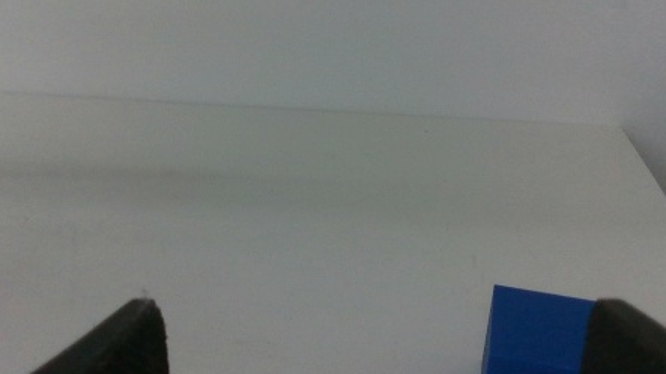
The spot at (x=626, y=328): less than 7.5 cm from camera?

No.

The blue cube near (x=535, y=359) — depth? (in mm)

280 mm.

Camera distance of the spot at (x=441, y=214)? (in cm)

49.1 cm.

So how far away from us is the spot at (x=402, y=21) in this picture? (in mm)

602 mm.

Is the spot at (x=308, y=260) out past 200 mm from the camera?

Yes.

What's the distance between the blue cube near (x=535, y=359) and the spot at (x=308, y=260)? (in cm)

18.5 cm.

